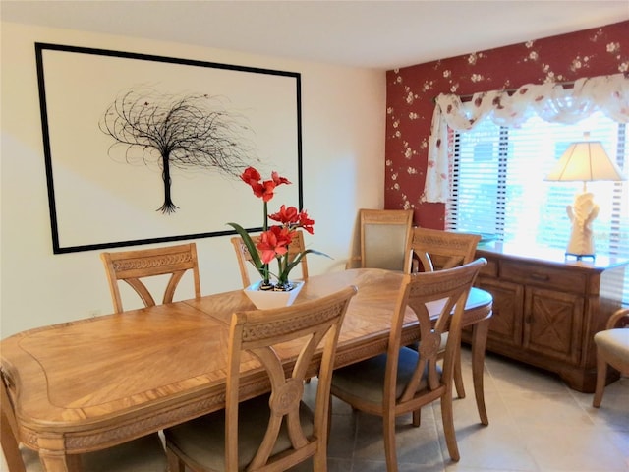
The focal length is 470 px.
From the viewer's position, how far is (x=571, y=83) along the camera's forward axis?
3180 mm

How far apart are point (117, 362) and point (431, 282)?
1.20 meters

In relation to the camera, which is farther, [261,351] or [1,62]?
[1,62]

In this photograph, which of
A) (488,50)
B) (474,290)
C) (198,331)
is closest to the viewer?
(198,331)

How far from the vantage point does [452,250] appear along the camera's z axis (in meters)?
2.73

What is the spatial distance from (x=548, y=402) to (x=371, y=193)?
2429 millimetres

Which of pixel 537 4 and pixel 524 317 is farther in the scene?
pixel 524 317

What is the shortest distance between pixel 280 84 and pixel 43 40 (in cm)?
170

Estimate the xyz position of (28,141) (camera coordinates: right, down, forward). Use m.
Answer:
(-1.76, -0.58, 2.90)

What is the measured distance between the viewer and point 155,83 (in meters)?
3.28

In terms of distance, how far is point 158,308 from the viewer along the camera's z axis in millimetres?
2238

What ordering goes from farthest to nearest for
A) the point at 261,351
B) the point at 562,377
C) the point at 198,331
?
the point at 562,377
the point at 198,331
the point at 261,351

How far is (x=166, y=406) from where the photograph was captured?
4.57ft

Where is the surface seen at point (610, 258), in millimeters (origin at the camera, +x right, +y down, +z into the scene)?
(1919, 143, 3049)

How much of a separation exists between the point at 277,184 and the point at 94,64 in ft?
6.11

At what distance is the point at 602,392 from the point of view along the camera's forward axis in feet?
8.97

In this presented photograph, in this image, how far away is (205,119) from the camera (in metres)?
3.53

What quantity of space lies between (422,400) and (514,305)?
4.73 ft

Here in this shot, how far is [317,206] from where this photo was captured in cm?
426

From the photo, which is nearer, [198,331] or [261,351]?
[261,351]

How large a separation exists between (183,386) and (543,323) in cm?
251

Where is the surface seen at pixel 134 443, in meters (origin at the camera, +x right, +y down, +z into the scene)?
(-0.64, 0.73, 1.66)

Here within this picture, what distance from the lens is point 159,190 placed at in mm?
3398
